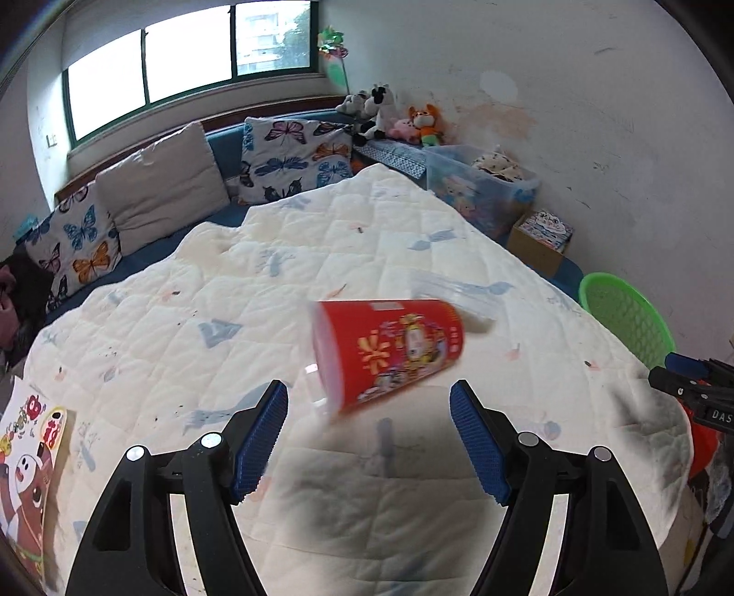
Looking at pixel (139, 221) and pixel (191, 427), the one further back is pixel (139, 221).
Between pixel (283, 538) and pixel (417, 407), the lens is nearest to pixel (283, 538).
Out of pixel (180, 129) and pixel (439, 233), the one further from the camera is pixel (180, 129).
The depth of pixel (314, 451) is 7 inches.
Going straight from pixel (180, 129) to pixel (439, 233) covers 74 inches.
